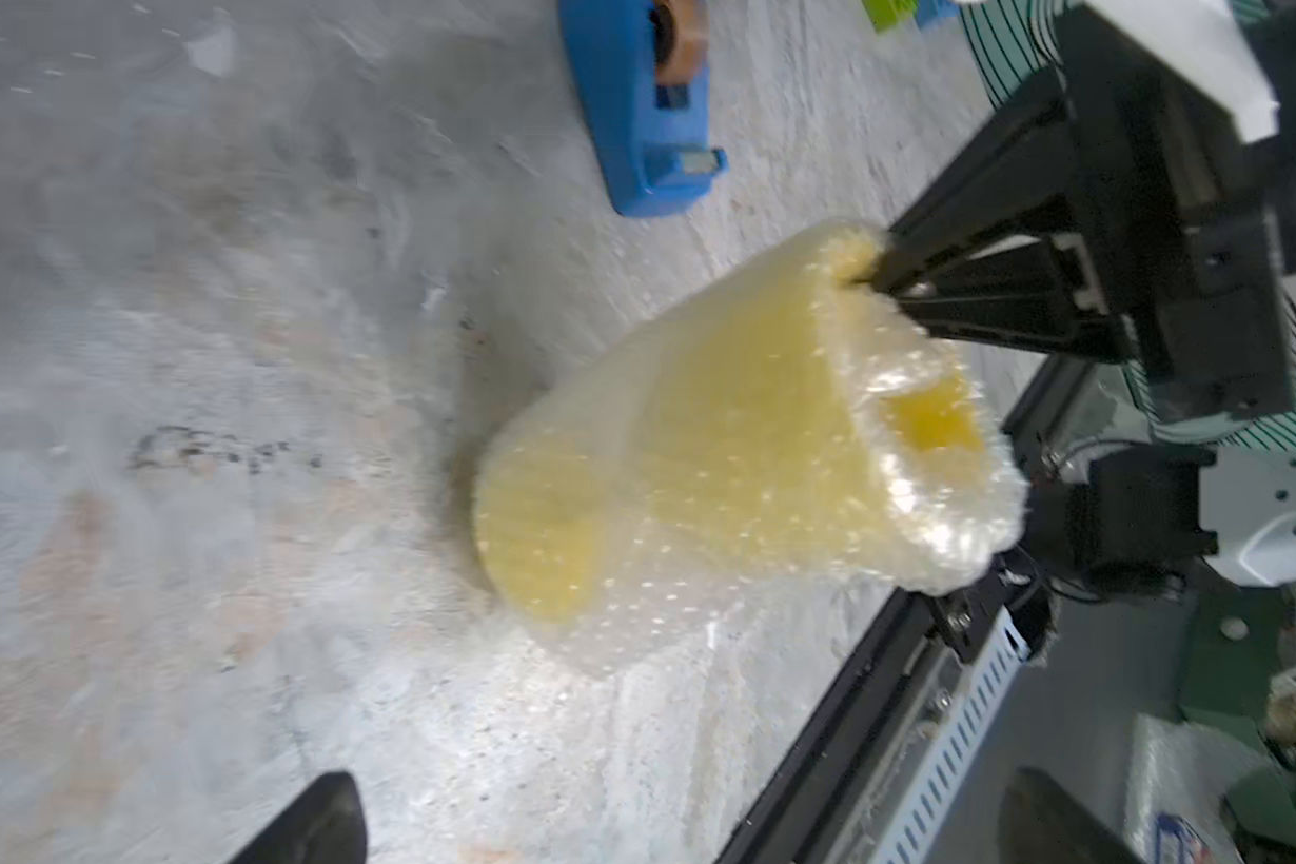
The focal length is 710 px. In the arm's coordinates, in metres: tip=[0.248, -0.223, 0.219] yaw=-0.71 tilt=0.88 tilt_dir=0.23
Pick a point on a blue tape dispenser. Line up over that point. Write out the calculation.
Blue tape dispenser: at (645, 76)
Spot straight below the gripper: (347, 633)
Gap right in the picture ≈ 0.104 m
Gap up in the picture ≈ 0.237 m
Picture right, in the arm's axes = (cos(yaw), sin(yaw)) = (cos(-0.71), sin(-0.71)) = (0.758, -0.652)
Picture up, in the arm's axes = (-sin(yaw), cos(yaw)) = (0.652, 0.758)
Move = gap right × picture right + gap up × picture up = 0.104 × (0.758, -0.652) + 0.237 × (0.652, 0.758) = (0.233, 0.112) m
Target = tip + move = (0.248, -0.223) + (0.233, 0.112) = (0.481, -0.111) m
Distance to move = √(0.233² + 0.112²) = 0.259 m
Lined up before moving (within 0.02 m)? 0.259 ≥ 0.02, so no
